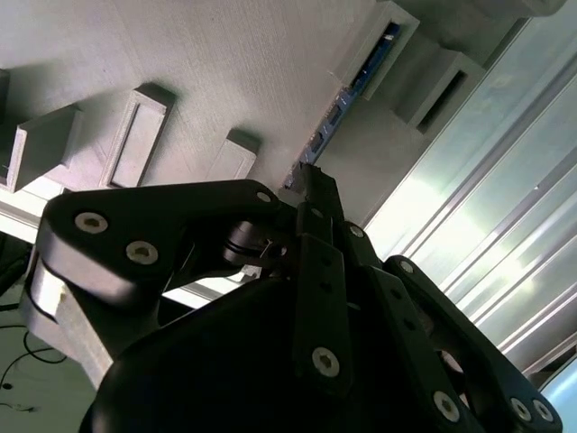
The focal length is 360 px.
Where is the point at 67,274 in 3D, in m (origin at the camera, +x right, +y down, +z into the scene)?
(-0.045, 0.012, 0.072)

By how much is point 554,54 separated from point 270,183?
15.4 cm

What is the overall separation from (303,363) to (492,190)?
0.189 metres

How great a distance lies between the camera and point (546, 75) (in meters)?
0.176

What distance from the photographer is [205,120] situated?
179 millimetres

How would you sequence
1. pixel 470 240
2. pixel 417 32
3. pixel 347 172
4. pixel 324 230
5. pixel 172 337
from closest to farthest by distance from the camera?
1. pixel 172 337
2. pixel 324 230
3. pixel 417 32
4. pixel 347 172
5. pixel 470 240

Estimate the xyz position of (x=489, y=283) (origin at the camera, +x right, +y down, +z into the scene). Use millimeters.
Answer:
(137, 48, 240)

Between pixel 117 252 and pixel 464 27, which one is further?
pixel 464 27

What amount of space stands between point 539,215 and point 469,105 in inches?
3.46

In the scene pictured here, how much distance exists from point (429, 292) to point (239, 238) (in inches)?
2.50

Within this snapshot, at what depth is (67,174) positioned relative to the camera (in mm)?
195

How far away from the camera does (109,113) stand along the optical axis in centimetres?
17.8

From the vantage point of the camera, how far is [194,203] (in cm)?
9.8

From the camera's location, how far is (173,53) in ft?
0.539

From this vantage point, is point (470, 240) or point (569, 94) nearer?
point (569, 94)

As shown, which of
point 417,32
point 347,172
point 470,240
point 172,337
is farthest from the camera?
point 470,240

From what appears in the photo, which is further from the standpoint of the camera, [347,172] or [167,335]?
[347,172]

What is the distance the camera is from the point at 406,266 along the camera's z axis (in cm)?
12.5

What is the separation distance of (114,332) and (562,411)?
0.308 meters

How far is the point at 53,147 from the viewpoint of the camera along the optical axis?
17.3 centimetres

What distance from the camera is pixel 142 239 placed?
0.079 m

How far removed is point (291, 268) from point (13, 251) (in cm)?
135.9

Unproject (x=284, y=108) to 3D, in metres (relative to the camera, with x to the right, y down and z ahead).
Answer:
(-0.002, -0.052, 0.177)
